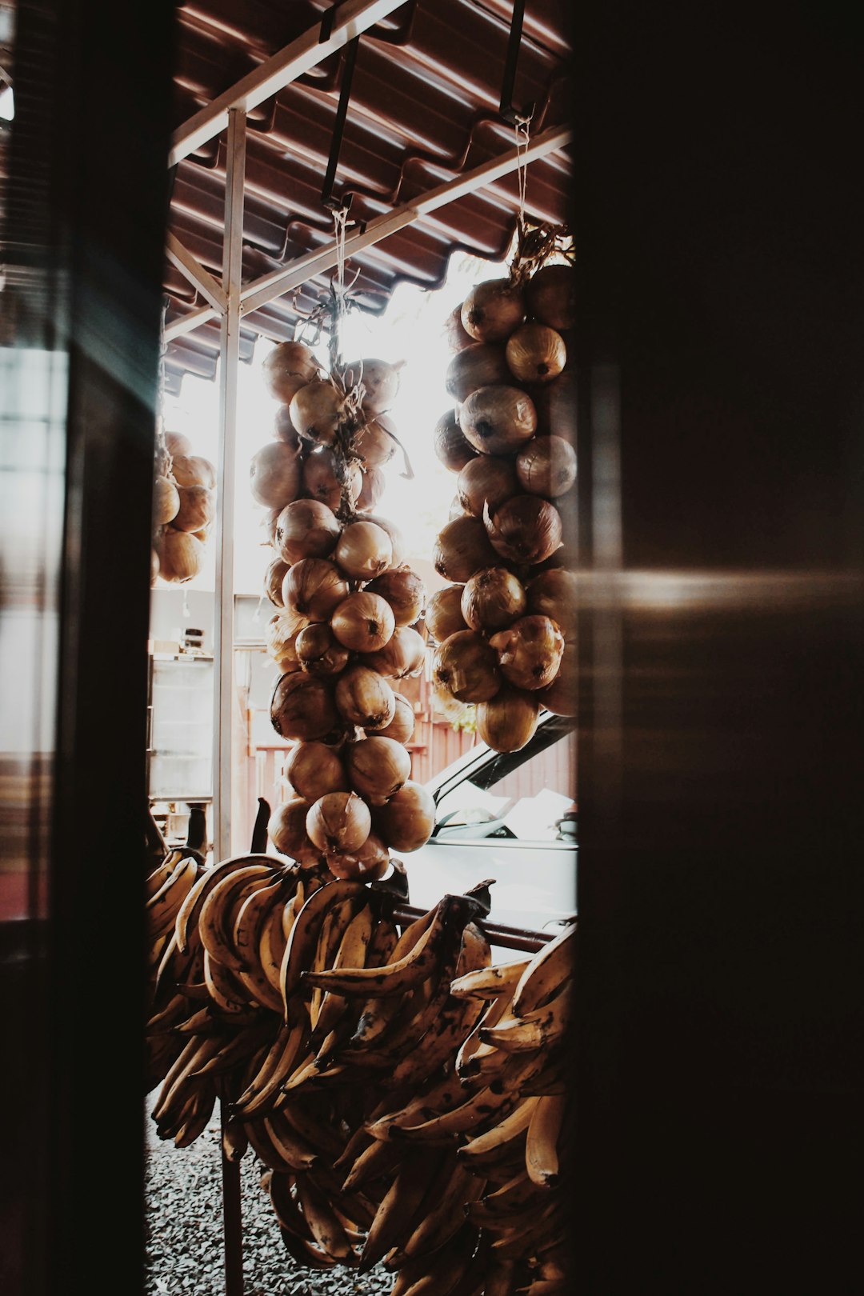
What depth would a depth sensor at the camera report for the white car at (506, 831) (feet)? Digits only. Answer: 13.0
